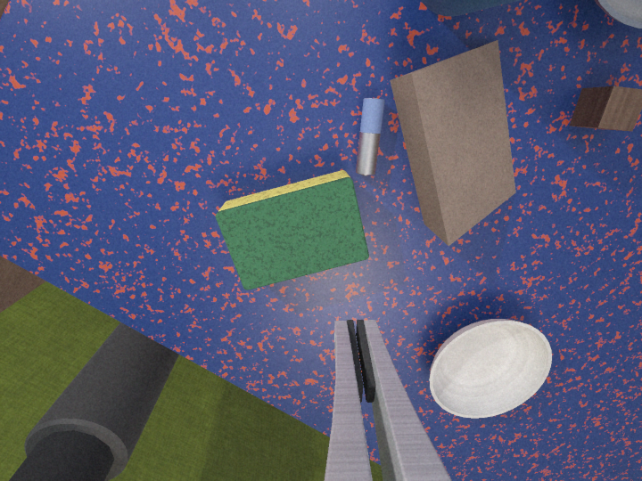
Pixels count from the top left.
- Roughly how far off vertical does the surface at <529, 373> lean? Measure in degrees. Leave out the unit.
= 36
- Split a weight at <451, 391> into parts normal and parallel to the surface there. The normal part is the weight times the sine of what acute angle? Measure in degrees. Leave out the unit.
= 45
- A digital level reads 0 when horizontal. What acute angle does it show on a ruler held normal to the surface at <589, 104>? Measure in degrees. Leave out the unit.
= 0
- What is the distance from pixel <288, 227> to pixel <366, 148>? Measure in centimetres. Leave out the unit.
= 8
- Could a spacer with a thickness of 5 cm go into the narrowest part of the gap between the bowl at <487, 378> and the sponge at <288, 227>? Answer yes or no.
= Yes.
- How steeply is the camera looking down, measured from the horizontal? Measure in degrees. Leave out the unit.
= 68
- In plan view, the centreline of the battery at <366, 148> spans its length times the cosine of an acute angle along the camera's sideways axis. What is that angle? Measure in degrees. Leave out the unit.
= 86
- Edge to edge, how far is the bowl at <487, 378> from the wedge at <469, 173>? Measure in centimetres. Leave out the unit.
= 9
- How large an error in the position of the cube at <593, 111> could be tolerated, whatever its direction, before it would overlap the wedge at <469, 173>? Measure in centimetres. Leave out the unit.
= 4
